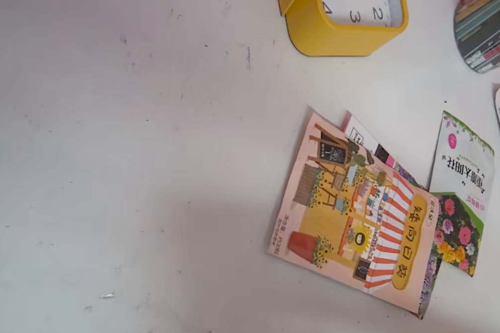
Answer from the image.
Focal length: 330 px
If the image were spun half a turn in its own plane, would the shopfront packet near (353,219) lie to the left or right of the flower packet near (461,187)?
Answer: Right
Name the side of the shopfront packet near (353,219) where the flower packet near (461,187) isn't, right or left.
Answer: Left
